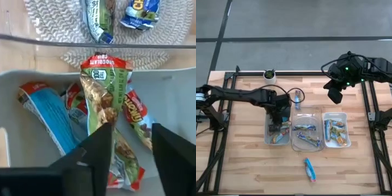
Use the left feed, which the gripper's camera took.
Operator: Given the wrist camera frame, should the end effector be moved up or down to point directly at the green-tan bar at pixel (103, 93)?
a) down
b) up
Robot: b
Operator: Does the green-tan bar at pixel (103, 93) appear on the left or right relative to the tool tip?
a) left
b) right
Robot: a
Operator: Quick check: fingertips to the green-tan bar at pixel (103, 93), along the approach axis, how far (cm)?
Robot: 2 cm.
